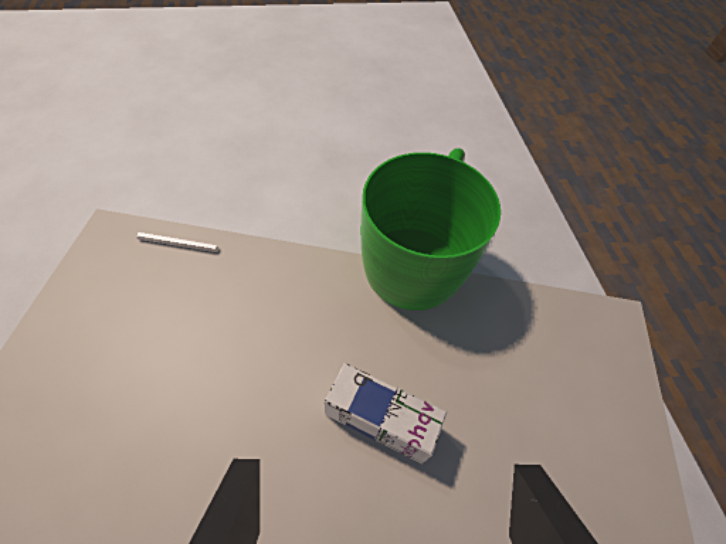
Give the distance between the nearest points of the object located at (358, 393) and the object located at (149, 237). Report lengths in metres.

0.12 m

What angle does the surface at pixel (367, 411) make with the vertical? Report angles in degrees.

89 deg

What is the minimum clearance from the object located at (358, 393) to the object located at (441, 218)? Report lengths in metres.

0.05 m

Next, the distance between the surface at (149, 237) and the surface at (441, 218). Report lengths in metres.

0.20 m

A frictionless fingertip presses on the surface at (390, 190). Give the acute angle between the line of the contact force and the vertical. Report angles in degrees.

88 deg

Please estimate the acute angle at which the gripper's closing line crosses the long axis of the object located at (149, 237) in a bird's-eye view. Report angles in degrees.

8 deg

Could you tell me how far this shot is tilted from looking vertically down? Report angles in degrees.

32 deg

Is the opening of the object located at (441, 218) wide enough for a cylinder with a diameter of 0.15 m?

no

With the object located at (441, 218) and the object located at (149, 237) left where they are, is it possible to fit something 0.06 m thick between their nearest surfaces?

yes

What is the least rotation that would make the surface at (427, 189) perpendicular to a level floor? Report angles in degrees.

3 deg

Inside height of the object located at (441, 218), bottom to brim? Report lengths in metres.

0.07 m

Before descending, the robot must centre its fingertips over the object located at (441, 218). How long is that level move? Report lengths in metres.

0.15 m

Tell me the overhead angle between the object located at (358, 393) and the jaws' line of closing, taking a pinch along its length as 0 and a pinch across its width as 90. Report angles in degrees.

24 deg

